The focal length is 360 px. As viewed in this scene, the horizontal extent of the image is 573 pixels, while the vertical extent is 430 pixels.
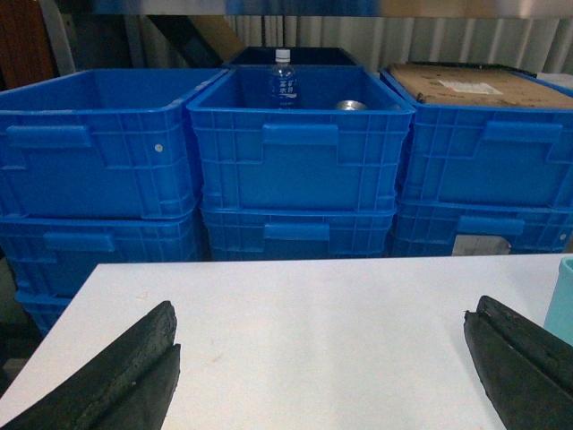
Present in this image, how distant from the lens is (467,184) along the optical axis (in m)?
0.576

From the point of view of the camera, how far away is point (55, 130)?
45.4 cm

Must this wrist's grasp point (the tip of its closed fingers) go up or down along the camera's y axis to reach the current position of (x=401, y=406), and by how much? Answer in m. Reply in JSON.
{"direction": "down", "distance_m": 0.149}

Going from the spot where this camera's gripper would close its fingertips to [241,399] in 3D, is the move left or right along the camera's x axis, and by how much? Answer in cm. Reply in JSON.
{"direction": "left", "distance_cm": 6.0}

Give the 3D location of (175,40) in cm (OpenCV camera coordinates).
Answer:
(-39.4, -60.8, 119.3)

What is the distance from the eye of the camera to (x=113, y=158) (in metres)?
0.483

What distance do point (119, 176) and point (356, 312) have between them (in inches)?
14.37

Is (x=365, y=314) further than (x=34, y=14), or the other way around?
(x=34, y=14)

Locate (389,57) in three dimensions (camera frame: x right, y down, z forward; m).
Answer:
(0.497, -0.870, 1.885)

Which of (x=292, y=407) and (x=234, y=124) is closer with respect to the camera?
(x=292, y=407)

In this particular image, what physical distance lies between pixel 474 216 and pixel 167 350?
604 millimetres

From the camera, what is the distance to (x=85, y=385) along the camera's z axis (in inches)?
2.71

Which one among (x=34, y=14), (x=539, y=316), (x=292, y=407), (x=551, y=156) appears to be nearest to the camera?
(x=292, y=407)

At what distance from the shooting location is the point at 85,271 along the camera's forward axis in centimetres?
57.7

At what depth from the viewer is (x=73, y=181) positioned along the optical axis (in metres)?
0.502

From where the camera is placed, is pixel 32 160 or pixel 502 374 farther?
pixel 32 160

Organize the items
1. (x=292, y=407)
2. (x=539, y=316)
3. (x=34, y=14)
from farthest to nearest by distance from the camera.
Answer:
(x=34, y=14), (x=539, y=316), (x=292, y=407)

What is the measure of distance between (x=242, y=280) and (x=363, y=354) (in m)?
0.193

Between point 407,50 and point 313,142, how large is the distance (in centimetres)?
169.5

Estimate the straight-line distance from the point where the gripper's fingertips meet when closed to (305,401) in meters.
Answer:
0.286

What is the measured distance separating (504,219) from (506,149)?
119 mm

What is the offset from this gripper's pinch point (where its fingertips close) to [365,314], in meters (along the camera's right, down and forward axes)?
(0.079, 0.089, 0.347)

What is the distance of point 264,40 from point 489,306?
190.3 cm

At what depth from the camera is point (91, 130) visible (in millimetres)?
462

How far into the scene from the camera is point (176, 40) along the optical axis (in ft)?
3.916

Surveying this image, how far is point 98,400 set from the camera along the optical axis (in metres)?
0.066

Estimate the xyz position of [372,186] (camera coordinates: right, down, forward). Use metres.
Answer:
(0.116, -0.056, 0.545)
